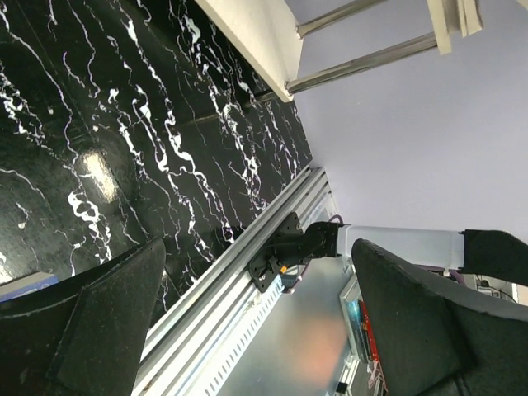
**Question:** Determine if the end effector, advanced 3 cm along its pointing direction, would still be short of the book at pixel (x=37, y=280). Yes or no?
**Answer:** Yes.

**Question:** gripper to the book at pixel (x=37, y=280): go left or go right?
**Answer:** Left.

